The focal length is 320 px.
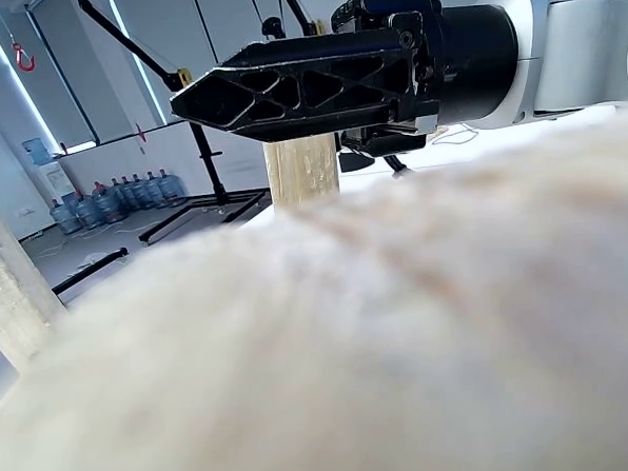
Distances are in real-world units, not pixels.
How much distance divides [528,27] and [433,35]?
46 millimetres

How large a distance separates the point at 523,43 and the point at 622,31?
0.125ft

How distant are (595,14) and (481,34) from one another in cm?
4.5

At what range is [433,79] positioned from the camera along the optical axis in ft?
0.469

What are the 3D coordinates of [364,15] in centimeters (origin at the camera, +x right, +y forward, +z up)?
(2.2, 14.6, 9.6)

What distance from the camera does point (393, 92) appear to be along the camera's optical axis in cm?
13.5

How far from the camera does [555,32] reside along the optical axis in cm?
14.2

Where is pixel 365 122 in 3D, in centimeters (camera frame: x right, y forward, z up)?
(2.2, 14.0, 4.8)

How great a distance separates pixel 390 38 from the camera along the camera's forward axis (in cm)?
12.3

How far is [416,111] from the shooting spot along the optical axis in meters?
0.144

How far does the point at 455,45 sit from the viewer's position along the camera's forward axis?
14.3cm

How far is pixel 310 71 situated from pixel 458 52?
0.073m

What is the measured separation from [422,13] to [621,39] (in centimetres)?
8.7

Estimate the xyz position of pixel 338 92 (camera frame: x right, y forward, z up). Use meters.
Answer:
(0.010, 0.126, 0.055)

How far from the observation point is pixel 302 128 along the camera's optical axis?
132 mm

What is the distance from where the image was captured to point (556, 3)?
139mm

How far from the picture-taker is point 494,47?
0.485ft
